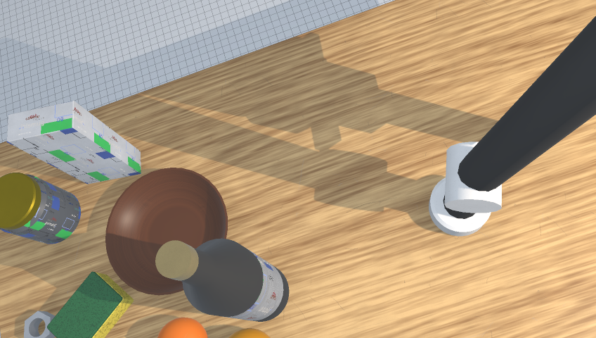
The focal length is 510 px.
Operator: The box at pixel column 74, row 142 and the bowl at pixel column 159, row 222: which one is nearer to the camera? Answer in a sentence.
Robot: Looking at the box at pixel column 74, row 142 and the bowl at pixel column 159, row 222, what sits nearer the lens is the box.
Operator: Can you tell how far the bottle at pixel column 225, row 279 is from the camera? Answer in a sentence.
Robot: The range from the camera to the bottle at pixel column 225, row 279 is 47.4 centimeters.
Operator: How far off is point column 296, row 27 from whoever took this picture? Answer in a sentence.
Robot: The depth of point column 296, row 27 is 160.8 centimeters.
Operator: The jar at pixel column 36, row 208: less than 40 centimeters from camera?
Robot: No.
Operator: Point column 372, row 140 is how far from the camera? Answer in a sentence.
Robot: The distance from the camera to point column 372, row 140 is 73.1 centimeters.
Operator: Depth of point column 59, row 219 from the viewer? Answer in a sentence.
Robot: From the lens, point column 59, row 219 is about 71.8 centimeters away.
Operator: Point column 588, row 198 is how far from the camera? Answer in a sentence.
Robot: The camera depth at point column 588, row 198 is 65.7 centimeters.
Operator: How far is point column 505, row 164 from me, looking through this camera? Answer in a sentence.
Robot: The camera is separated from point column 505, row 164 by 44.3 centimeters.
